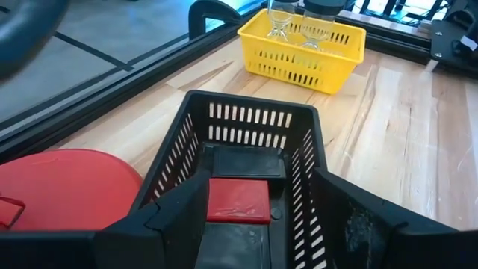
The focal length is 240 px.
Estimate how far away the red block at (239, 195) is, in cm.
18.5
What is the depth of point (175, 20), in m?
2.674
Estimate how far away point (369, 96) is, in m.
0.322
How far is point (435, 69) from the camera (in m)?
0.386
